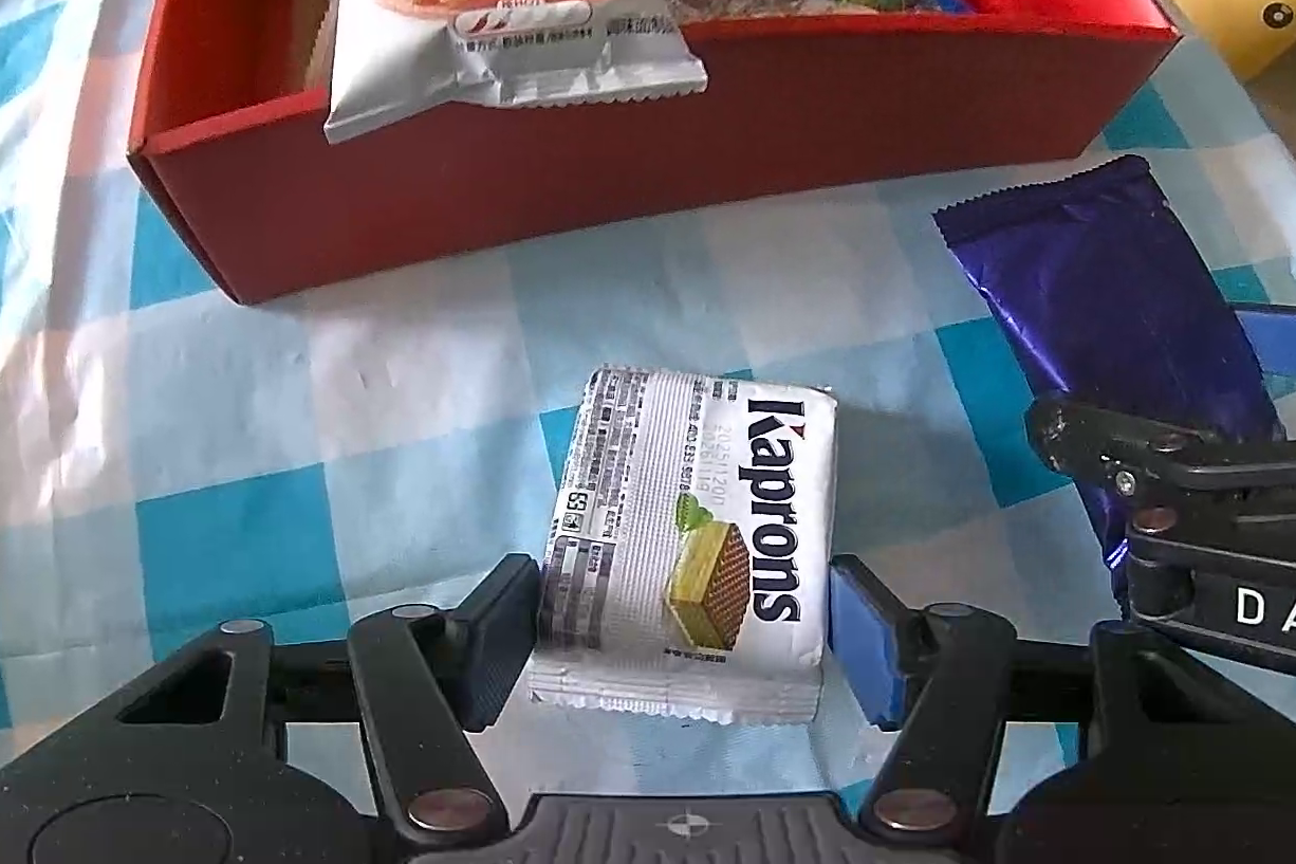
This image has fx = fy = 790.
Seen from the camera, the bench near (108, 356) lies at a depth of 17.8 centimetres.
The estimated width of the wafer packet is 5.3 centimetres.
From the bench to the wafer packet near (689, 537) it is 16.9 centimetres.
